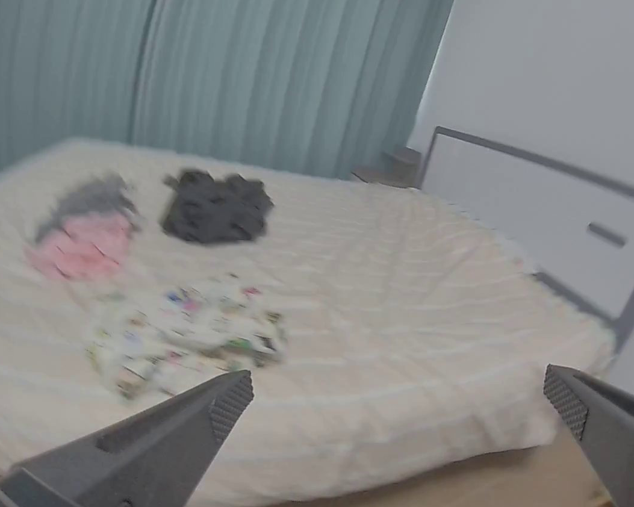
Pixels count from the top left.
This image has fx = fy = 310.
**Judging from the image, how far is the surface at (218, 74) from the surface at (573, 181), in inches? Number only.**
71.4

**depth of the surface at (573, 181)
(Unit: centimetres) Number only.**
87.4

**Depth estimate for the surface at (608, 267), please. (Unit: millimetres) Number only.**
739

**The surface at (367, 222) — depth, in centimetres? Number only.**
119.2

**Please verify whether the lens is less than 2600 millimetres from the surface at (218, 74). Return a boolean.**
True

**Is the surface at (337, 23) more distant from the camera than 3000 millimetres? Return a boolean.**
False

